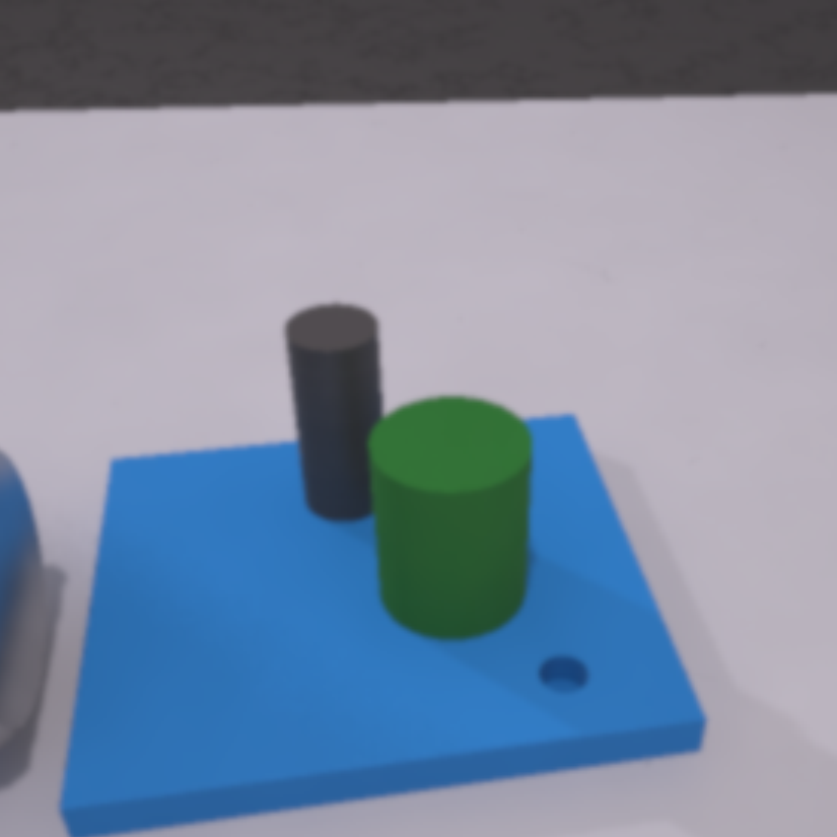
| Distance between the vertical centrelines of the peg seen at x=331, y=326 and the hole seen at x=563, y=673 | 9.2 cm |
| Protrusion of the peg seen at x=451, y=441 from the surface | 4.8 cm |
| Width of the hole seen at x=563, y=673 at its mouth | 1.2 cm |
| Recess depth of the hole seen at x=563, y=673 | 0.9 cm |
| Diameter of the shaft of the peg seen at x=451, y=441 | 4.0 cm |
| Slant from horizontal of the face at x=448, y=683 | 0 degrees |
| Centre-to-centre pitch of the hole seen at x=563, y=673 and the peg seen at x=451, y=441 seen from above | 4.1 cm |
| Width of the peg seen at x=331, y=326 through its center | 2.5 cm |
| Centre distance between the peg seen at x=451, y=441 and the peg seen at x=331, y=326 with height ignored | 5.0 cm |
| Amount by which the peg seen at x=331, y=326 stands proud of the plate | 5.7 cm |
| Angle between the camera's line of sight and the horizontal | 35 degrees |
